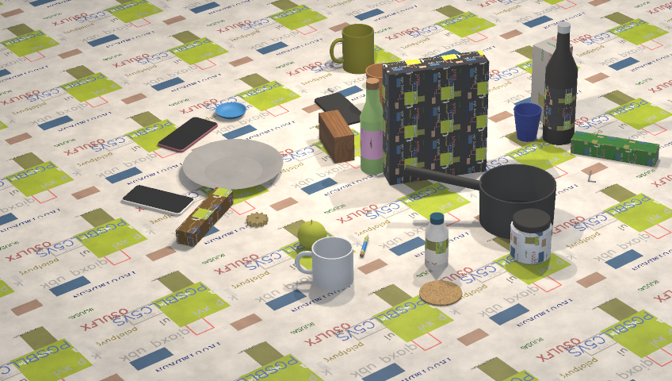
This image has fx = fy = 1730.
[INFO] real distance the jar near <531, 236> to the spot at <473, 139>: 1.3 ft
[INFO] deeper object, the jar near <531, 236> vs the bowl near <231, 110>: the bowl
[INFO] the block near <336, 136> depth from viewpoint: 13.3 ft
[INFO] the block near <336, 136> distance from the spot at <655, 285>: 2.8 ft
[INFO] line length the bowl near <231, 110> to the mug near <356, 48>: 1.2 ft
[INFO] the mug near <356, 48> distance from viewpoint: 14.6 ft
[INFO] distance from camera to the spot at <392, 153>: 13.0 ft
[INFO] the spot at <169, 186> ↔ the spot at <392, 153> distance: 1.7 ft
